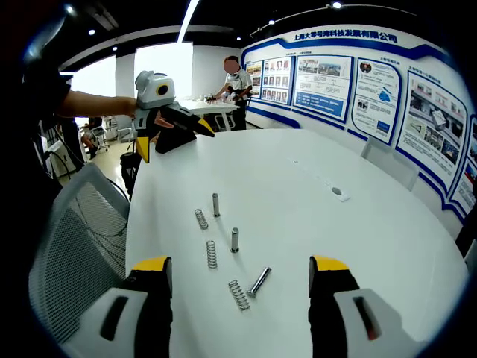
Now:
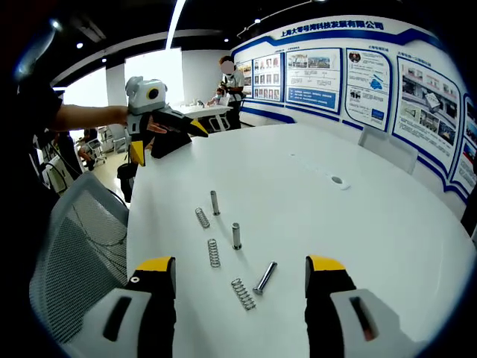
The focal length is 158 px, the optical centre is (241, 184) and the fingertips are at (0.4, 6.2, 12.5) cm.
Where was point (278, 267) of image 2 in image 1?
[272, 273]
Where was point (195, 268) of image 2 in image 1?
[193, 267]
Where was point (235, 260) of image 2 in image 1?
[232, 263]
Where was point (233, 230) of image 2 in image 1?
[232, 234]
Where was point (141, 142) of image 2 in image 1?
[146, 138]
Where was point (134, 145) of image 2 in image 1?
[139, 141]
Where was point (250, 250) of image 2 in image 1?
[246, 254]
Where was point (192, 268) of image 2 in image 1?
[190, 268]
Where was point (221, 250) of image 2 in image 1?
[219, 252]
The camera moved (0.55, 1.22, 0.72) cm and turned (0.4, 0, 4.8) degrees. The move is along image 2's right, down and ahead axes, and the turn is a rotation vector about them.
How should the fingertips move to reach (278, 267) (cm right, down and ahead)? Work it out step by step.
Same point in image 1: (272, 273)
Lens distortion: too large to triangulate
Estimated depth ≈ 22.6 cm
Right of the camera ≈ 6.0 cm
Down from the camera ≈ 13.5 cm
From the fingertips = (right, down, depth) - fingertips = (6.0, 13.5, 22.6) - (0.4, 6.2, 12.5) = (5.6, 7.3, 10.1) cm
Between the fingers? no
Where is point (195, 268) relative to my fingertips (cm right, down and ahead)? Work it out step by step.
Same point in image 1: (193, 267)
Lens distortion: too large to triangulate
Estimated depth ≈ 22.7 cm
Right of the camera ≈ -7.5 cm
Down from the camera ≈ 13.8 cm
From the fingertips = (right, down, depth) - fingertips = (-7.5, 13.8, 22.7) - (0.4, 6.2, 12.5) = (-7.9, 7.6, 10.2) cm
Between the fingers? no
